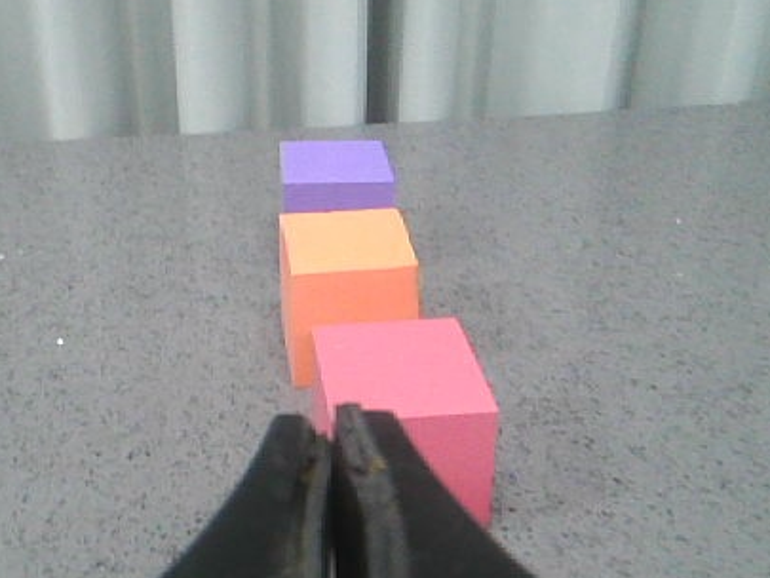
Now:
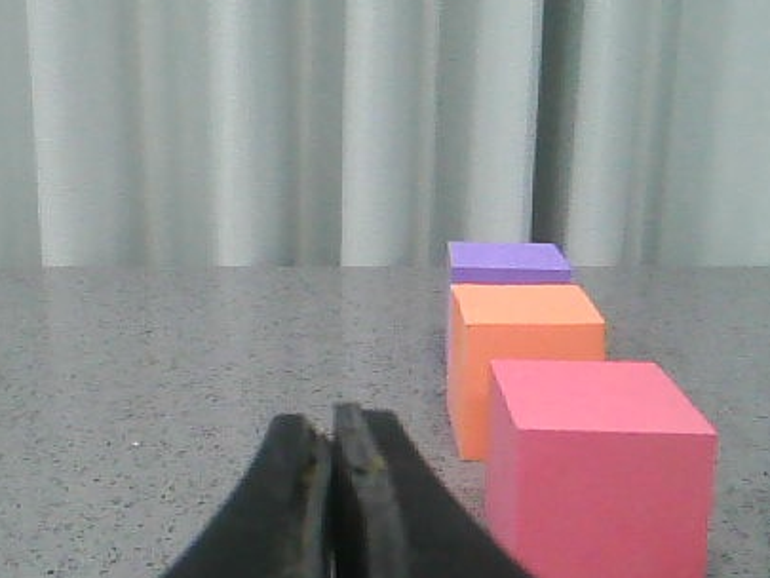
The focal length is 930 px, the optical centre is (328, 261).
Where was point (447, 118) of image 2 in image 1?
out of view
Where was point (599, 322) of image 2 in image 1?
[413, 261]
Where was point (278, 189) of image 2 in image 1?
[106, 55]
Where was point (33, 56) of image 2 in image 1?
out of view
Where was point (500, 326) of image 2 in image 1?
[324, 274]
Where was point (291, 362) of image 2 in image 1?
[133, 273]
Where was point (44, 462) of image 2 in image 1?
out of view
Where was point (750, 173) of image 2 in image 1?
[570, 24]
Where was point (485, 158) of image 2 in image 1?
[318, 17]
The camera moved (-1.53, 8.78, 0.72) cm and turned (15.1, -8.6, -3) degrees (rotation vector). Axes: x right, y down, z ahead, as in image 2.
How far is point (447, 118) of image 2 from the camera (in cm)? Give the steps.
In image 1: out of view, so can't triangulate
Estimated depth ≈ 72.3 cm
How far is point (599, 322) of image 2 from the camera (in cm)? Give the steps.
In image 1: (413, 261)
Lens distortion: small
Without the rotation = (413, 261) rotated by (-15.1, 8.6, 3) degrees = (557, 524)
Disparity in y = 524 - 322 = 202 px
Pixels from centre = 524 - 261 = 263 px
Depth = (focal length × move down - pixels from centre × move ahead) / disparity = (930 × 8.78 - 263 × 0.72) / 202 = (8165.4 - 189.36) / 202 = 7976.04 / 202 = 39.5 cm
